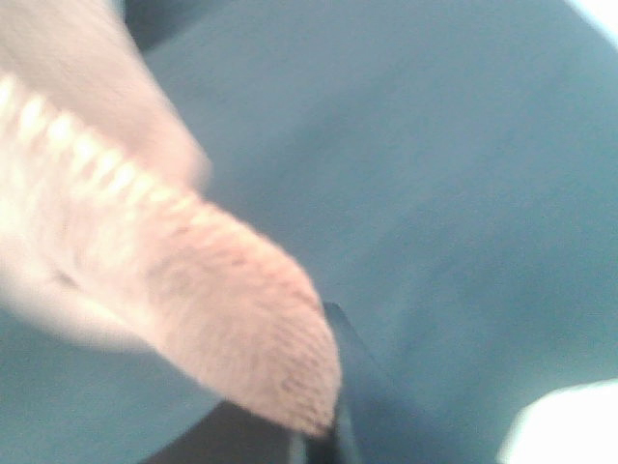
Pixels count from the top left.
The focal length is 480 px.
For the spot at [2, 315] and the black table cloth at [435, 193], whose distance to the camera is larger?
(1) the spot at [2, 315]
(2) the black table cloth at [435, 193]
(2)
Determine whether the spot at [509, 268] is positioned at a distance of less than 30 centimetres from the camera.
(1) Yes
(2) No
(2)
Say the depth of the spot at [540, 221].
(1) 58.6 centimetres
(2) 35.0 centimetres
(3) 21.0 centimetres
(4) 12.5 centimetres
(1)
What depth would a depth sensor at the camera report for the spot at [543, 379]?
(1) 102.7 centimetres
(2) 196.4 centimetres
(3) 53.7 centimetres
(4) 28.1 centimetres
(3)
